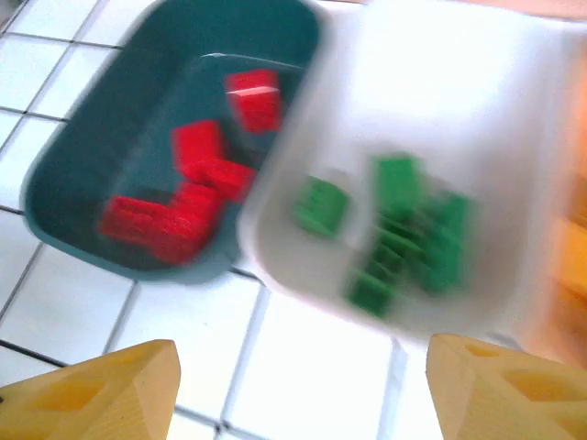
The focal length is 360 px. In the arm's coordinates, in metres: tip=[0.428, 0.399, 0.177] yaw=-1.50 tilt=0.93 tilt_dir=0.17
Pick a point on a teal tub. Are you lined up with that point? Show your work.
Teal tub: pixel (55, 174)
Where the gripper would land if lowered straight down: (332, 384)
Gap right in the picture ≈ -0.191 m
Gap up in the picture ≈ 0.141 m
Picture right, in the arm's axes = (cos(yaw), sin(yaw)) = (cos(-1.50), sin(-1.50)) = (0.071, -0.997)
Picture up, in the arm's axes = (-sin(yaw), cos(yaw)) = (0.997, 0.071)
Move = gap right × picture right + gap up × picture up = -0.191 × (0.071, -0.997) + 0.141 × (0.997, 0.071) = (0.127, 0.200) m
Goal = tip + move = (0.428, 0.399) + (0.127, 0.200) = (0.555, 0.599) m
Distance to move = √(0.127² + 0.200²) = 0.237 m
Lined up (within 0.02 m)? 0.237 ≥ 0.02, so no
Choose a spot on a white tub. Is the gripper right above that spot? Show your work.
White tub: pixel (440, 82)
Where the gripper would land if lowered straight down: (332, 384)
Gap right in the picture ≈ 0.107 m
Gap up in the picture ≈ 0.230 m
Picture right, in the arm's axes = (cos(yaw), sin(yaw)) = (cos(-1.50), sin(-1.50)) = (0.071, -0.997)
Picture up, in the arm's axes = (-sin(yaw), cos(yaw)) = (0.997, 0.071)
Move = gap right × picture right + gap up × picture up = 0.107 × (0.071, -0.997) + 0.230 × (0.997, 0.071) = (0.237, -0.090) m
Goal = tip + move = (0.428, 0.399) + (0.237, -0.090) = (0.665, 0.309) m
Distance to move = √(0.237² + (-0.090)²) = 0.254 m
Lined up (within 0.02 m)? 0.254 ≥ 0.02, so no
